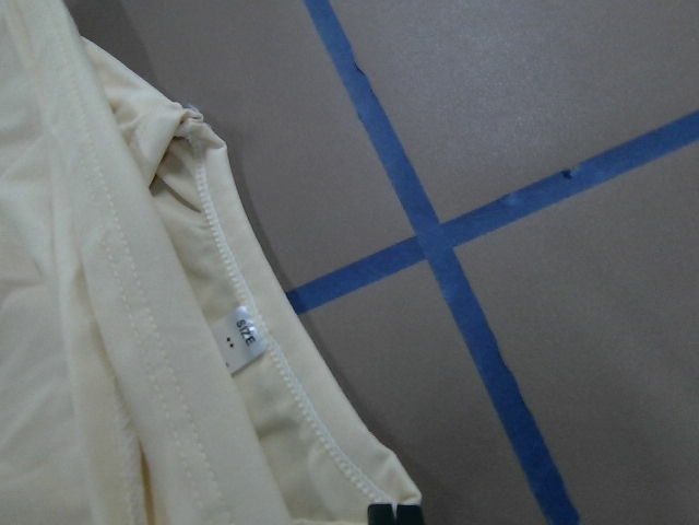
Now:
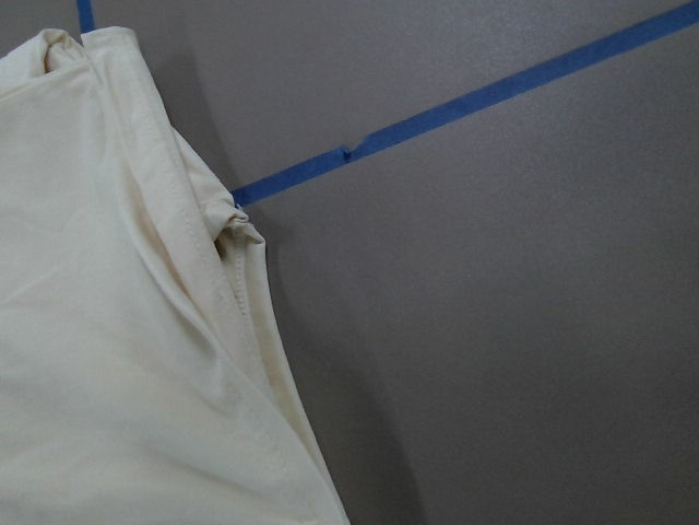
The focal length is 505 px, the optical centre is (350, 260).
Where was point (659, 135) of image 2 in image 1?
out of view
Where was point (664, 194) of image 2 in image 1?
out of view
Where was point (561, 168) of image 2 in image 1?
out of view
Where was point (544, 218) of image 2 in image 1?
out of view
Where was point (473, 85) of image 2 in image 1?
out of view
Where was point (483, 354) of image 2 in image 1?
out of view
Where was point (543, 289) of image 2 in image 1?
out of view
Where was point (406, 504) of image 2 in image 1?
out of view
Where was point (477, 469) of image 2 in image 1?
out of view
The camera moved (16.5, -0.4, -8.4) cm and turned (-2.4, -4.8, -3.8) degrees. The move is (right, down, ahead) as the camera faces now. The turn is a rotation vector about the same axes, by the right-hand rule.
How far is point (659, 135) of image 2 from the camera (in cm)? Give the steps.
In image 1: out of view, so can't triangulate
Depth by eye ≈ 20.3 cm
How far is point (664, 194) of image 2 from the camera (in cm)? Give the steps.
In image 1: out of view, so can't triangulate
Depth by eye ≈ 19.8 cm
